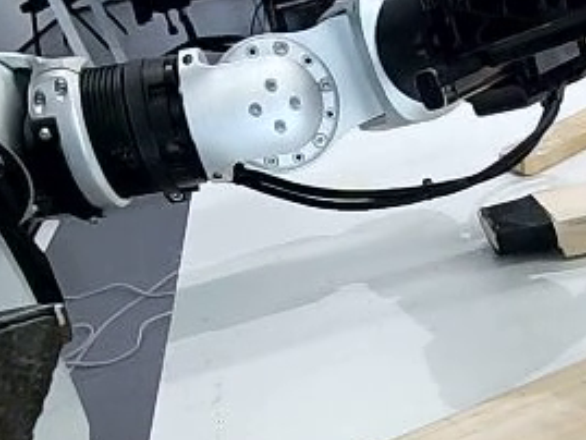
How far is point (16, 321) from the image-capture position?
9.3 cm

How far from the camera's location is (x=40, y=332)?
9.7 cm

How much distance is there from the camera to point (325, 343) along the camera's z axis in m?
0.275

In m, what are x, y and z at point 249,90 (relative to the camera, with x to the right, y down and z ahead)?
(-0.017, -0.054, 0.294)

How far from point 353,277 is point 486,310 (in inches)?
2.92

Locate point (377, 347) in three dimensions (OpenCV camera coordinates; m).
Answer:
(0.034, 0.052, 0.262)

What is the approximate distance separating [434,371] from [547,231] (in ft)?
0.273

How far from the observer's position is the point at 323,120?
0.296m

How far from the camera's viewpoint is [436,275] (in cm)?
29.4

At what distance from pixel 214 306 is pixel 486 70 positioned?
0.585ft

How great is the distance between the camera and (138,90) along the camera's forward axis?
30.0 cm

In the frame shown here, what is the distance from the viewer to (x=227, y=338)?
11.84 inches

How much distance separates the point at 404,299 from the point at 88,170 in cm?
14.4

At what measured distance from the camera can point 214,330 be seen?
0.311 metres

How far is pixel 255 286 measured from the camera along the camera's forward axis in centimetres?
33.5

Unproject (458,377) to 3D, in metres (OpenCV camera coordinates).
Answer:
(0.060, 0.058, 0.231)

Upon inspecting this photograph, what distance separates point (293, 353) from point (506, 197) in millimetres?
145

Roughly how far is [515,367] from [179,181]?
0.550 ft
